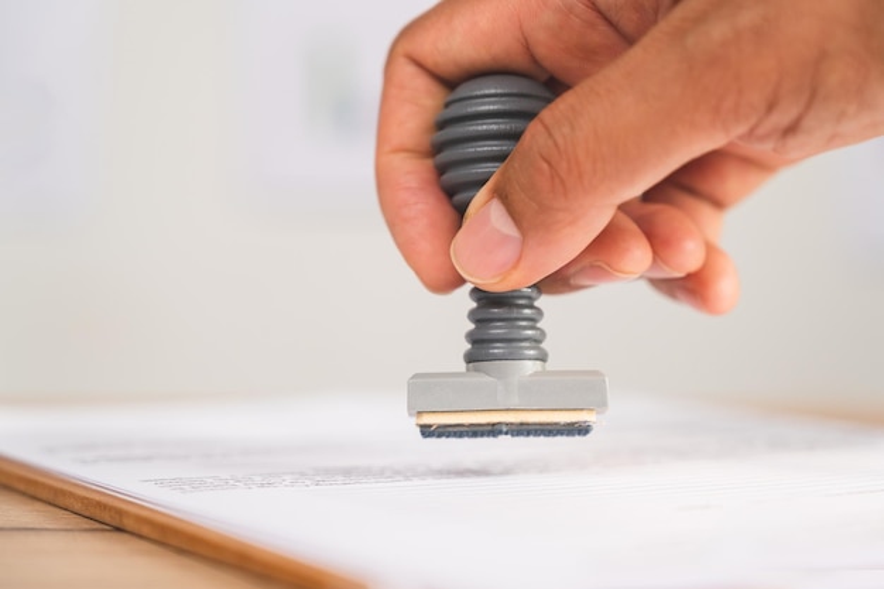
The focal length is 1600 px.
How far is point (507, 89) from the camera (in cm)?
35.6
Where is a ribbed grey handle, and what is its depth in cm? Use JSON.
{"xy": [466, 173], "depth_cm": 35.4}
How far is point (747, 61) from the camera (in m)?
0.297
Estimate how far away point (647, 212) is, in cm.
43.7
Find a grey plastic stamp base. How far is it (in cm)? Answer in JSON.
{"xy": [507, 389], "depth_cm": 33.9}
